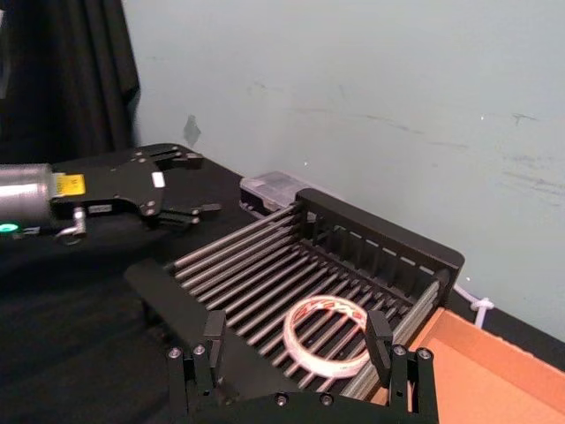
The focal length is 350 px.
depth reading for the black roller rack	18.9in
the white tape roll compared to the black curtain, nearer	the white tape roll
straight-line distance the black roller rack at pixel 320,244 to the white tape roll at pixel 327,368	7.8in
